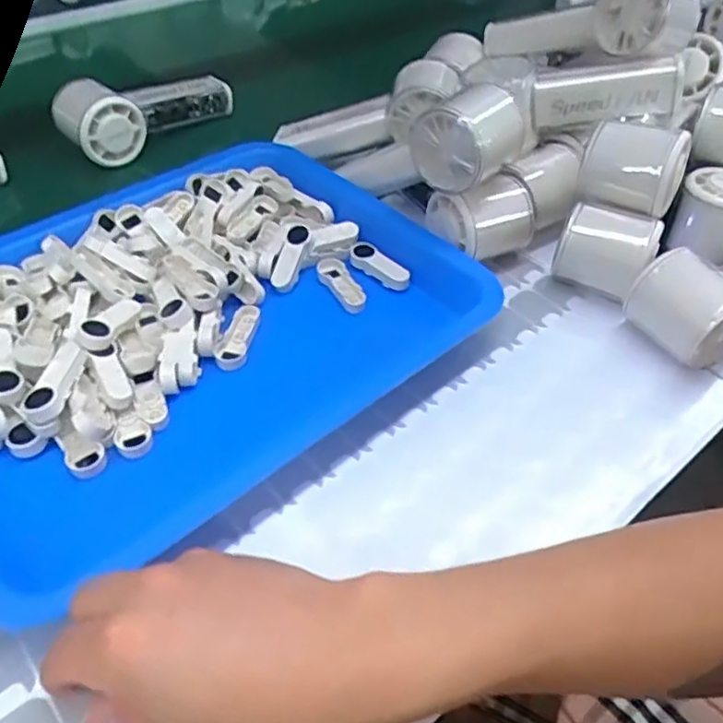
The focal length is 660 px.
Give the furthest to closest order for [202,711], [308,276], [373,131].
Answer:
[373,131], [308,276], [202,711]

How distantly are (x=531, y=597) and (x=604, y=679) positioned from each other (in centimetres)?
4.0

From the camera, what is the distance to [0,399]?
1.135ft

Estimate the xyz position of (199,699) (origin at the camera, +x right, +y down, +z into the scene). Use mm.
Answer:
(-53, 111, 217)

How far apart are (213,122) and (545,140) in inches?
12.47

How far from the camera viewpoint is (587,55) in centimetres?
48.4

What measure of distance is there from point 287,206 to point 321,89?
155mm

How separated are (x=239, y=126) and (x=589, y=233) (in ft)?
1.198

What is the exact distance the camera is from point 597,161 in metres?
0.451

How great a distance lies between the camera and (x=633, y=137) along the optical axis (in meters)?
0.449

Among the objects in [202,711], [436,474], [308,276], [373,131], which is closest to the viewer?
[202,711]

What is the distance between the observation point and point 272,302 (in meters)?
0.439

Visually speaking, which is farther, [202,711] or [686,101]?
[686,101]

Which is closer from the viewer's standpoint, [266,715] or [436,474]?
[266,715]

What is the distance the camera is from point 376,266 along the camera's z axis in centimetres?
45.8

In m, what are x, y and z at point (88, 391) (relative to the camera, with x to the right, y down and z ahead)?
(-0.155, 0.017, 0.372)

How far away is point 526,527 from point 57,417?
256 millimetres

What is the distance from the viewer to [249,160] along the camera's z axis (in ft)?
1.691

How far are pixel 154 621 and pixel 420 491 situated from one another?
0.563 ft

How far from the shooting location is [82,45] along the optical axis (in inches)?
34.71

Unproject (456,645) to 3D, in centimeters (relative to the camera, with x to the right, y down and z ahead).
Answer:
(3.3, 9.9, 22.9)

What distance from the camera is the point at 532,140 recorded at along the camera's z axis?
0.492 m

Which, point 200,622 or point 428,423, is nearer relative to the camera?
point 200,622
